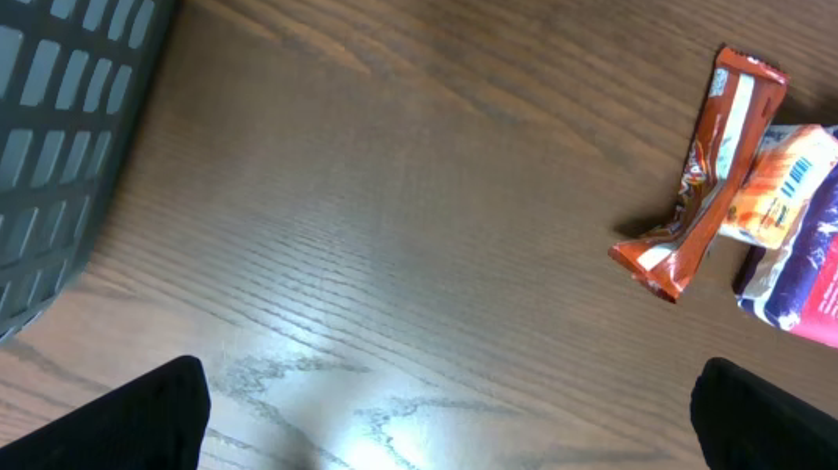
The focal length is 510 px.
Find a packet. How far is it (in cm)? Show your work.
Location: (661, 257)
Endpoints: (640, 282), (762, 63)
Apparent size = sqrt((762 - 640)^2 + (282 - 63)^2) = 251 px
Physical size ≈ 16.9 cm
Distance = focal length * physical size / apparent size = 510 * 16.9 / 251 = 34.3 cm
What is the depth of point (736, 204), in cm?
31.1
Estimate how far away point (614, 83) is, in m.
0.338
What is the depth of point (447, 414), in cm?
35.2
